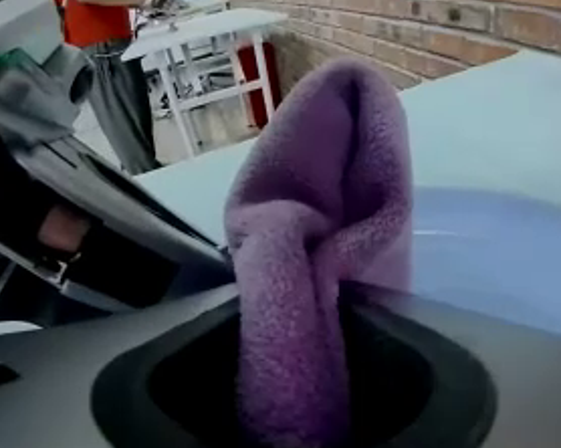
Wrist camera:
**depth of the spot at (329, 233)**
It's roughly 0.102 meters from the lens.

**depth of the purple cloth at pixel (319, 243)**
It's roughly 0.099 meters from the lens.

**What's the camera depth reading for the spot at (372, 11)?**
Roughly 0.605 meters.

**From this vantage point, how far off is the spot at (319, 289)?**
0.092 meters from the camera.

**Compute the depth of the spot at (384, 114) in camera coordinates.**
The depth is 0.095 meters.

**What's the z-distance of the spot at (553, 241) from the camera?**
Looks like 0.110 meters.

**What is the true 3D distance from the spot at (360, 55) to the purple cloth at pixel (319, 243)?**
It comes to 0.832 meters.

**Straight-line distance, the spot at (319, 289) to the spot at (335, 31)?**
Around 0.958 meters, point to point.

